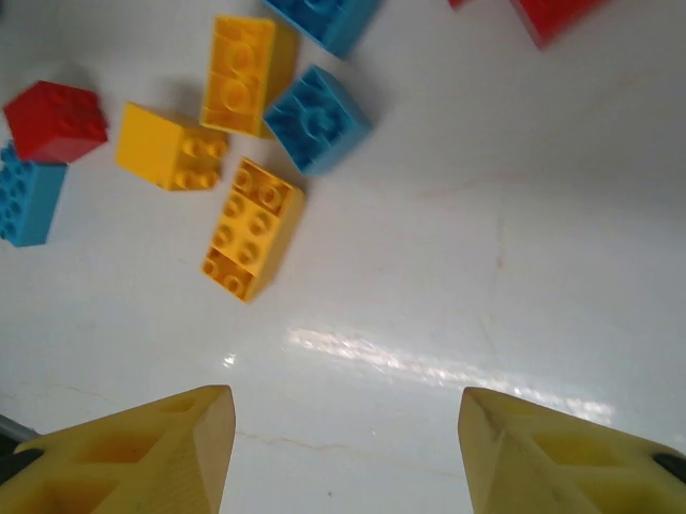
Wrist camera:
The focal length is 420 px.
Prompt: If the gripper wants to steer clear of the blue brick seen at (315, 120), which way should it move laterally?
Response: Right

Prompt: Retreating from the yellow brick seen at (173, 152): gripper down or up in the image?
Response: Down

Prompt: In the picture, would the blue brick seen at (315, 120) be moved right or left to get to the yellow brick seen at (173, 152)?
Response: Left

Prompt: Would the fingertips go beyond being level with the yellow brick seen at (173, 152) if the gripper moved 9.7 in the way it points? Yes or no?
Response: Yes

